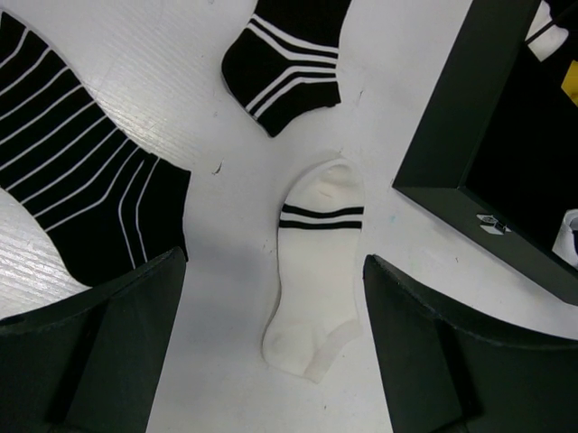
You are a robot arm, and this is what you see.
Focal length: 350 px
Tell me the gap between the fingertips and the black box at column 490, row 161. Roughly is fine. Answer: Roughly 29 centimetres
How far must the end effector move forward until its tips are level with the black sock at column 280, row 63? Roughly is fine. Answer: Roughly 19 centimetres
